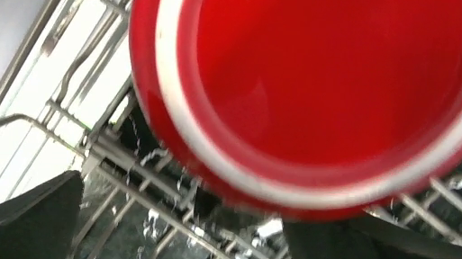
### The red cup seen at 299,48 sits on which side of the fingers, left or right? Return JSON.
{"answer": "right"}

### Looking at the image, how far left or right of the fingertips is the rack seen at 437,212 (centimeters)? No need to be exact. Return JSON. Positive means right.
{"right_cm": 13}

